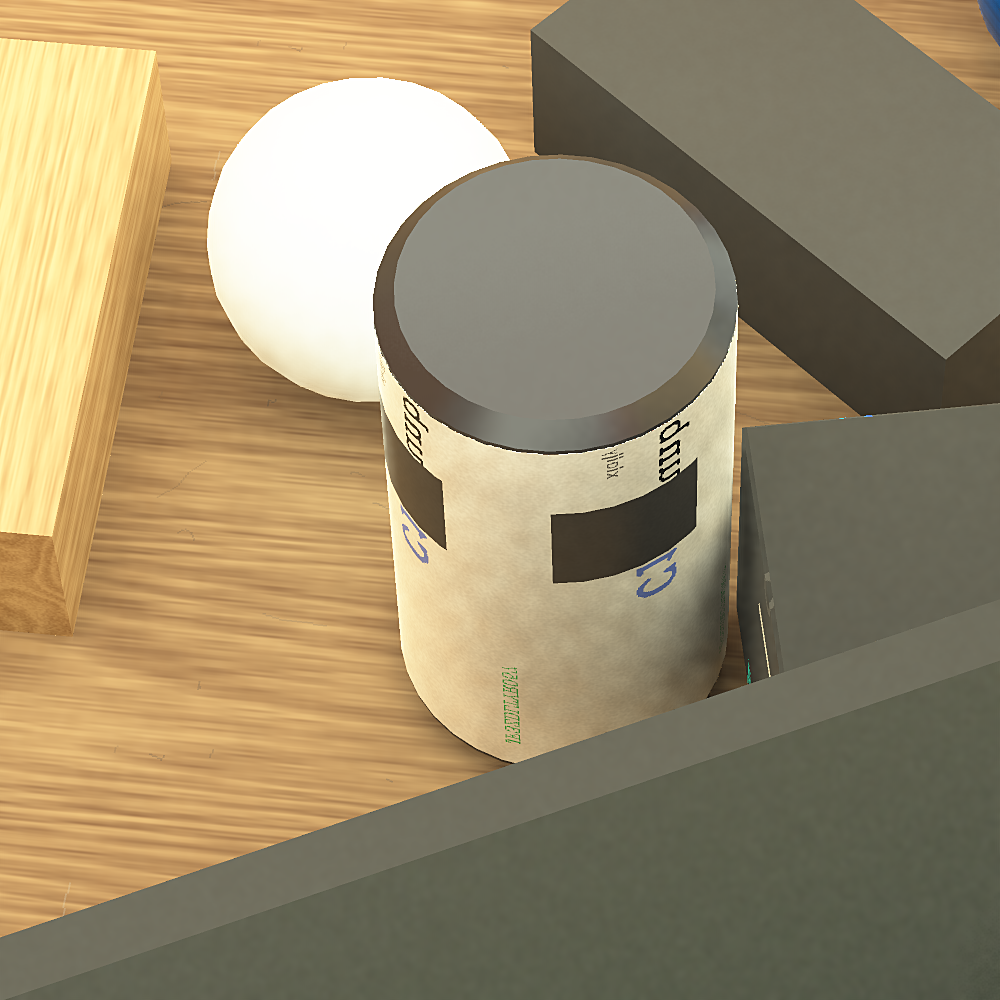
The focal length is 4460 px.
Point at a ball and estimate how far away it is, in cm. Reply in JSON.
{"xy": [330, 219], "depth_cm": 88.6}
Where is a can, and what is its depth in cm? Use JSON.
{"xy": [558, 450], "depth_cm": 78.7}
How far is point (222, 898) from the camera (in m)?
0.681
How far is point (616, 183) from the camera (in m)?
0.814
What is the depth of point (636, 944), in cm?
73.5
